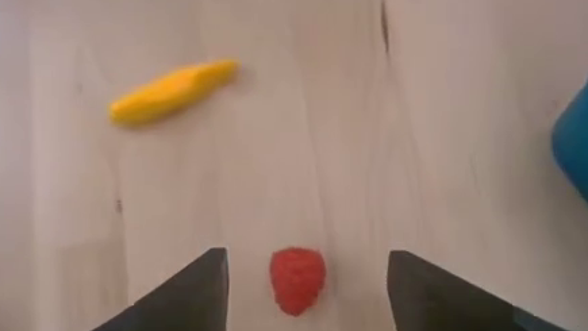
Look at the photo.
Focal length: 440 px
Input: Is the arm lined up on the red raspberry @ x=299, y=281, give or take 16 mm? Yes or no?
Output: No.
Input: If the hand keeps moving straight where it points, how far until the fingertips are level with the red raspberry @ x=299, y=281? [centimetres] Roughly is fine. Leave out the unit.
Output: 6
